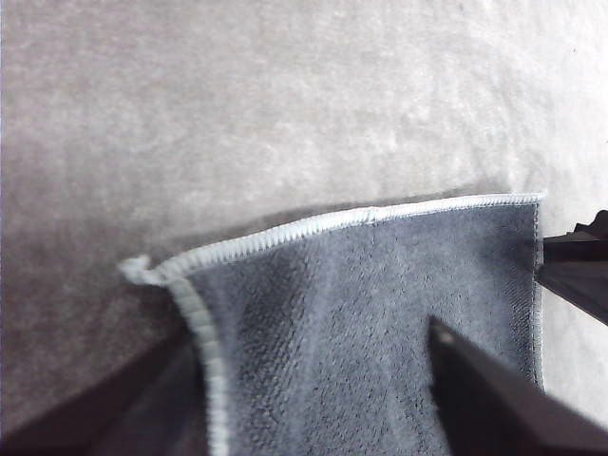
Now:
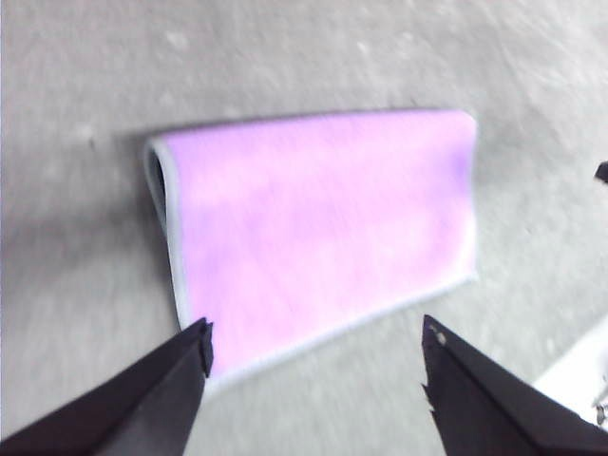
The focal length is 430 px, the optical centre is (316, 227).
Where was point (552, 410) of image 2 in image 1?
on the gripper
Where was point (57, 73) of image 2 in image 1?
out of view
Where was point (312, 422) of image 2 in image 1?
out of view
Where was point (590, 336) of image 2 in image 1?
out of view
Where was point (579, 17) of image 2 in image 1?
out of view
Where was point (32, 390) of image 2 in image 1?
out of view
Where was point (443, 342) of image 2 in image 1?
on the gripper
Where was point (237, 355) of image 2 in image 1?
out of view
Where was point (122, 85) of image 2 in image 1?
out of view
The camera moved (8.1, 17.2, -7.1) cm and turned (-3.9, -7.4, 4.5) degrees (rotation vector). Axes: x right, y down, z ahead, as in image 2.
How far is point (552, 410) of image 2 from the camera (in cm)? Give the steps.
Same point in image 1: it moves with the camera, so can't triangulate
Depth by eye ≈ 8.0 cm
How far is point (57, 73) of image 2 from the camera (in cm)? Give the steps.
Same point in image 1: out of view, so can't triangulate
Depth by eye ≈ 18.9 cm
